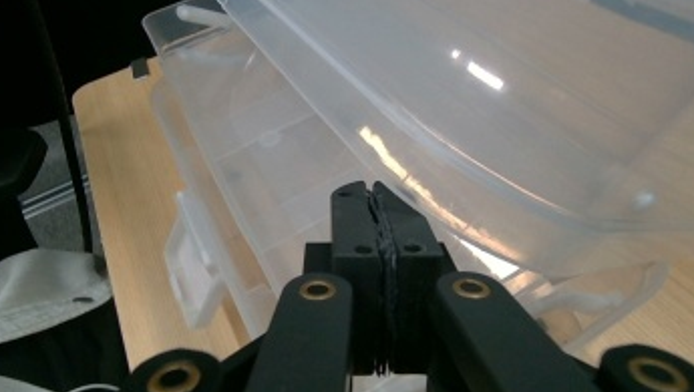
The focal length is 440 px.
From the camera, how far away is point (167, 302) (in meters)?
0.33

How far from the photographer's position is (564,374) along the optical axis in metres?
0.05

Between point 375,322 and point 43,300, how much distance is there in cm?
35.3

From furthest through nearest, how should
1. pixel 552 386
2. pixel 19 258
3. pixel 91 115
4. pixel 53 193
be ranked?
pixel 53 193 → pixel 91 115 → pixel 19 258 → pixel 552 386

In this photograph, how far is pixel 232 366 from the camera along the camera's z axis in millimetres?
62

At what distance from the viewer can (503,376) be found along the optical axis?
0.174 feet

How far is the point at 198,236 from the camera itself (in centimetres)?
23.8

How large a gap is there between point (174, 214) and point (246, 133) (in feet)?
0.39

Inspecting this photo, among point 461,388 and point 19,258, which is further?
point 19,258

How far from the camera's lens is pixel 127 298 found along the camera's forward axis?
33.8cm

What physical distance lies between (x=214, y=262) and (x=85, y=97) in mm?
423

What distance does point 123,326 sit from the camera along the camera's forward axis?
0.32 metres

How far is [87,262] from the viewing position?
436 millimetres

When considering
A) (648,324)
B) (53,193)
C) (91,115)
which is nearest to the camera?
(648,324)

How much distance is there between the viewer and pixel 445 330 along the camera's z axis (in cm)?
6.8

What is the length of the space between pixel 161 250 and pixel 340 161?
0.17 metres

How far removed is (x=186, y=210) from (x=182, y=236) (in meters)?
0.04

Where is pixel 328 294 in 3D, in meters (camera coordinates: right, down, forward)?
(-0.003, 0.016, 0.070)

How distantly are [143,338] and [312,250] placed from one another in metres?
0.28

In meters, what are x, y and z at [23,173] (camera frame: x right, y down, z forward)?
(-0.298, -0.020, 0.390)

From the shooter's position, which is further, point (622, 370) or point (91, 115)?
point (91, 115)

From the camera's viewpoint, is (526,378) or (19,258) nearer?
(526,378)

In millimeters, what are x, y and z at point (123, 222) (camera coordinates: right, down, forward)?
(-203, 24, 390)
